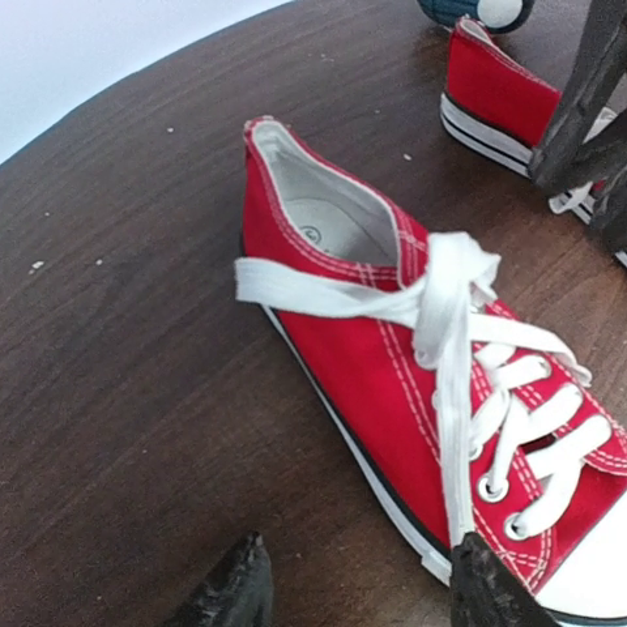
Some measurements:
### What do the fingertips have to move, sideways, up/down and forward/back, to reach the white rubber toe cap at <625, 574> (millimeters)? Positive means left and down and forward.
(-88, +34, +6)

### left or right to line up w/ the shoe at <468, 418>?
right

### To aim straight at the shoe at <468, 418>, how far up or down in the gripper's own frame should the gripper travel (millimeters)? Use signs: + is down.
-13

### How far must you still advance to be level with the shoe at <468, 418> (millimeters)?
36

